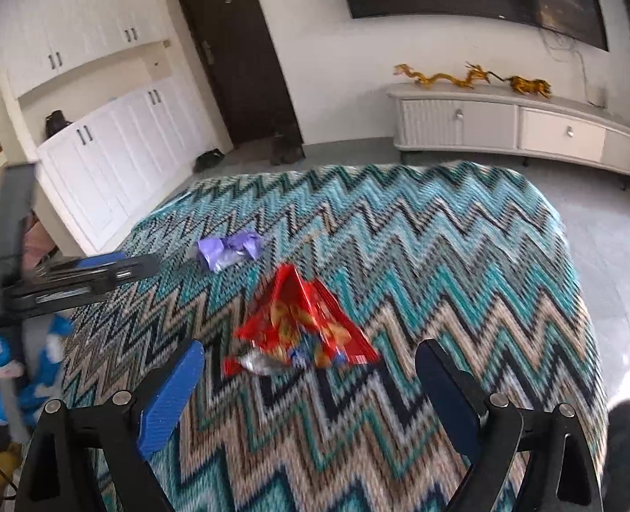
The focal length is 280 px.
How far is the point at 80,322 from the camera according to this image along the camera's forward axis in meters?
0.27

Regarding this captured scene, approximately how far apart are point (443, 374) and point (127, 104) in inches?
91.08

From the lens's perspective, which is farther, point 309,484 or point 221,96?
point 221,96

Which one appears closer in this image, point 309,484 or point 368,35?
point 309,484

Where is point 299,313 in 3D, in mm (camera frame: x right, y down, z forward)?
(-9, 33, 156)

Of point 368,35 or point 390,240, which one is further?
point 368,35

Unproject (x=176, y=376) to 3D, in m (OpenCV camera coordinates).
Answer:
(-0.048, 0.041, 0.080)

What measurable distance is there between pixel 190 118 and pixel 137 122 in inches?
22.37

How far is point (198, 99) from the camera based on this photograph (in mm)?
2052

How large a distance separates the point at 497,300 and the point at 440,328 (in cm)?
5.3

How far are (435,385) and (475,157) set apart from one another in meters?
1.48

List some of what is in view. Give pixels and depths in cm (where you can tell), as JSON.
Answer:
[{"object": "red wrapper", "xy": [298, 326], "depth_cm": 15.9}, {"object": "tiled floor", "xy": [616, 283]}, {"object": "rug", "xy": [437, 273], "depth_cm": 20.5}]

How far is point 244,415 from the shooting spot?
6.13 inches

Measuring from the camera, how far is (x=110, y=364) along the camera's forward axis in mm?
209

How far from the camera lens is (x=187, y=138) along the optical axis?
2.08 metres

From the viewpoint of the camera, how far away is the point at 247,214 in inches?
13.67

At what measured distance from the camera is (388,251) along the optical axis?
23.7cm

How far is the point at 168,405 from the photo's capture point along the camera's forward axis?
71mm
